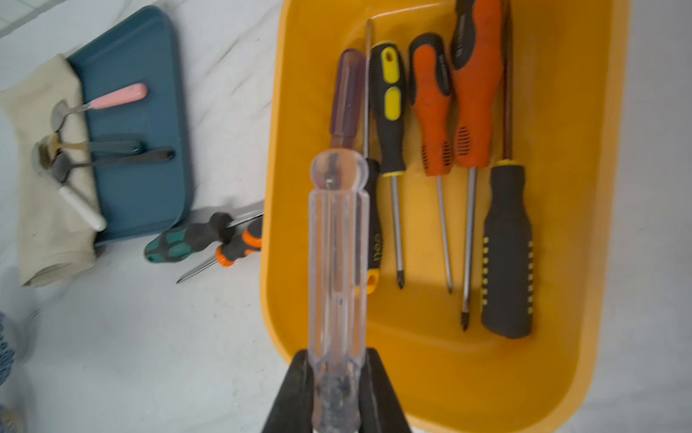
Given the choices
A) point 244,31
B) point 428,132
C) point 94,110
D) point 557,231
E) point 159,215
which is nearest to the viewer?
point 557,231

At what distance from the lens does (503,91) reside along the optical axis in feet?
0.589

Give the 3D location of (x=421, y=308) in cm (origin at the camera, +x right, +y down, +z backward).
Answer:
(5.2, 5.9, -20.6)

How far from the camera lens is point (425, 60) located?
0.576 feet

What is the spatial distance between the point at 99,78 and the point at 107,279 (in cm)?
22.7

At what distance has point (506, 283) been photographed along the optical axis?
163mm

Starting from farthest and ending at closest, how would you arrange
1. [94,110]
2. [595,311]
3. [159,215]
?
[94,110]
[159,215]
[595,311]

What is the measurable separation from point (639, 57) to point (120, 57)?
1.521ft

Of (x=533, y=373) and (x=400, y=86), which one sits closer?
(x=533, y=373)

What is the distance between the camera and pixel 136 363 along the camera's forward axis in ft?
1.050

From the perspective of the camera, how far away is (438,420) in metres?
0.147

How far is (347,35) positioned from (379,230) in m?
0.141

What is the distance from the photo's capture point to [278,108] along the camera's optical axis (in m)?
0.170

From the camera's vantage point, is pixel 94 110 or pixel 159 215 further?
pixel 94 110

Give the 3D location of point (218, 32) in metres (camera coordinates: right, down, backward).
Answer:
(-0.124, -0.166, -0.267)

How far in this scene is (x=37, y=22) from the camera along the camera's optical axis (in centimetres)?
38.9

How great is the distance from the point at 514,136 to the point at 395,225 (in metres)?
0.091

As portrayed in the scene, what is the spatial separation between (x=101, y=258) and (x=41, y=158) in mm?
149

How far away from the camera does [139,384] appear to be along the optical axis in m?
0.319

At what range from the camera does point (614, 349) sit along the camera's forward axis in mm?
173

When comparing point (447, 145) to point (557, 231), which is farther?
point (447, 145)

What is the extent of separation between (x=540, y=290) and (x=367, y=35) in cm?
19.3

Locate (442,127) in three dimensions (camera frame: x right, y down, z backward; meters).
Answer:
(0.060, -0.053, -0.182)
